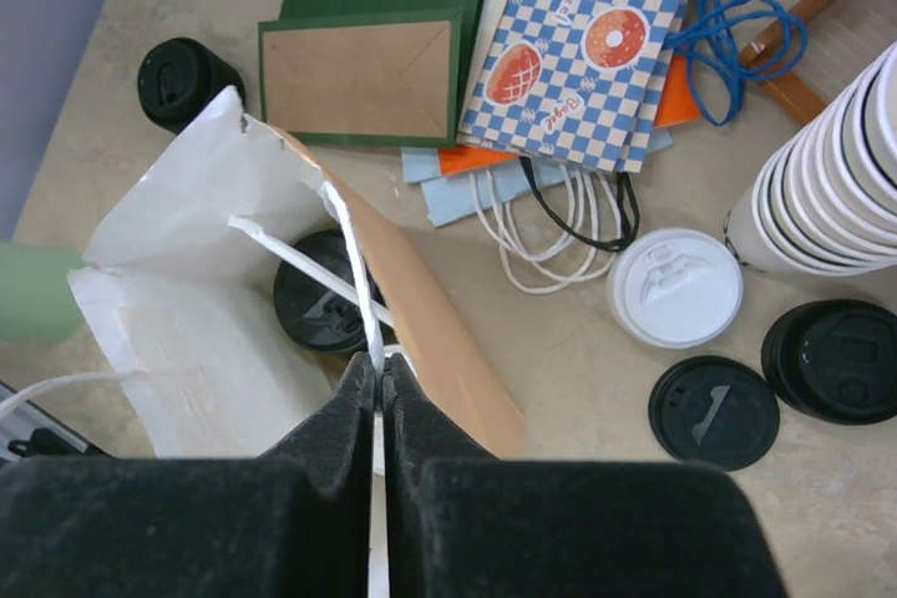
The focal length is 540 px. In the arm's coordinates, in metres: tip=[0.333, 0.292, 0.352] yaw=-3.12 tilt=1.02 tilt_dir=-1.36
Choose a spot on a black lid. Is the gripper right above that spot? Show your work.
Black lid: at (714, 405)
Where the gripper would land: (498, 360)
Offset right in the image ≈ 0.163 m
Offset up in the image ≈ -0.035 m
Image right, in the arm's axes = (cos(yaw), sin(yaw)) = (cos(-3.12), sin(-3.12)) = (-1.000, -0.022)
Image up, in the arm's axes = (-sin(yaw), cos(yaw)) = (0.022, -1.000)
Move = offset right * image right + offset up * image up = 0.163 * (-1.000, -0.022) + (-0.035) * (0.022, -1.000) = (-0.164, 0.031) m
Goal = tip + move = (0.333, 0.292) + (-0.164, 0.031) = (0.169, 0.323) m
Distance to move = sqrt((-0.164)^2 + 0.031^2) = 0.167 m
Lined up (within 0.02 m)? 0.167 >= 0.02, so no
